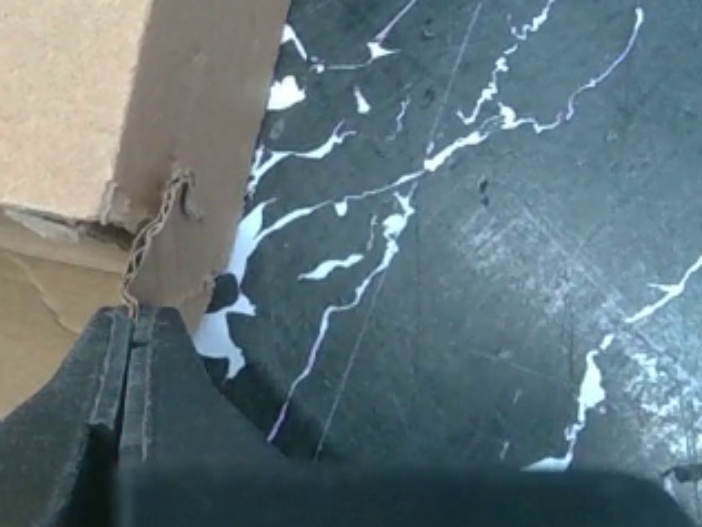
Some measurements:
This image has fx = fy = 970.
**Camera-to-point at (265, 134) range? In centimetres, please.**
19.0

**What's the depth to the point at (92, 65)? In centimetres, please.**
12.9

**Where along the depth axis is the point at (483, 279), counting from the camera? In centimetres, please.**
17.9

